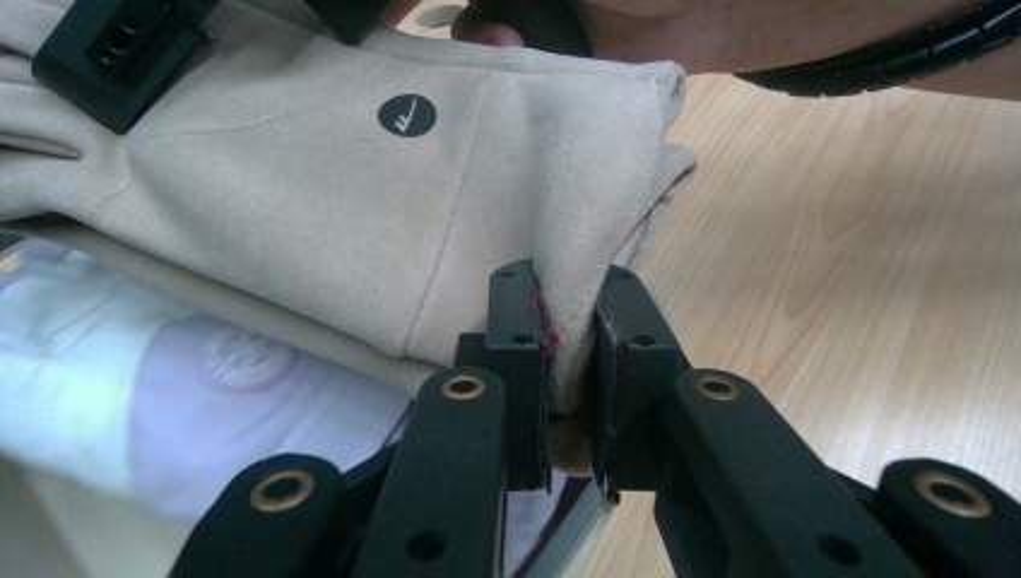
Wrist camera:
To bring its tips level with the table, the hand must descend 12.1 centimetres.
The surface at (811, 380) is 0.0 centimetres above the table.
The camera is 21.5 centimetres above the table.
